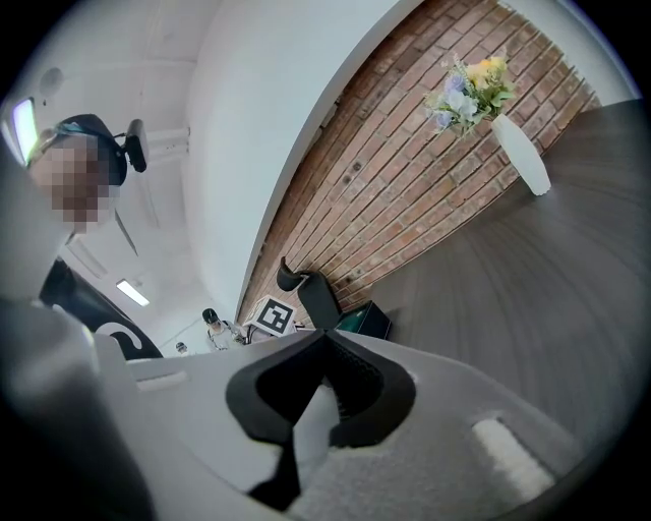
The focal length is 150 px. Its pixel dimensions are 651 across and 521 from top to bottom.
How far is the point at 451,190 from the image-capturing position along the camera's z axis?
1.392 ft

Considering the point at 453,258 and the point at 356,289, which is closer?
the point at 453,258

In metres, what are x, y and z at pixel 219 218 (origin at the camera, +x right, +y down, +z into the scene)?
(-0.909, -0.326, 1.126)

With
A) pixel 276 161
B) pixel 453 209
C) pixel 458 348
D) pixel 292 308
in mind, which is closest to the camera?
pixel 458 348

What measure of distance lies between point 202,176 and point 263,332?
148.9cm

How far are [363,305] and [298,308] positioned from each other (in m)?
1.033

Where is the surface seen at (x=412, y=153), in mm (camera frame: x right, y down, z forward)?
(299, -364, 440)

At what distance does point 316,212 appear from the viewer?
0.766 m

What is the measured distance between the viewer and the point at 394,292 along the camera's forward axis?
51.6 centimetres

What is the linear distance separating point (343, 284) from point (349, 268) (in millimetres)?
127

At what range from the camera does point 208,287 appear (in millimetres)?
2876

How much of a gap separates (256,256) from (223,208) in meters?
0.466

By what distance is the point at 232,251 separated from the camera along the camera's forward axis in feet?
4.076

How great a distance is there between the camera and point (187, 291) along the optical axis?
9.907 ft

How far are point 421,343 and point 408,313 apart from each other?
115 millimetres

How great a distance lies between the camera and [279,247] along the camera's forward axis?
1.060m

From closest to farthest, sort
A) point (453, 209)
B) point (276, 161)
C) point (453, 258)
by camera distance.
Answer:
1. point (453, 258)
2. point (453, 209)
3. point (276, 161)

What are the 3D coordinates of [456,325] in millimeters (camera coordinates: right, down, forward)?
(227, 120, 211)

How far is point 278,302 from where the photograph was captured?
0.274 m

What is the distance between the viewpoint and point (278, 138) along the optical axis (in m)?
0.536

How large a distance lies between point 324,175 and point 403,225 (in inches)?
15.97

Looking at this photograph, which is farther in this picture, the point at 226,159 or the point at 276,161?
the point at 226,159

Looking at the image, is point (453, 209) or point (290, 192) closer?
point (453, 209)
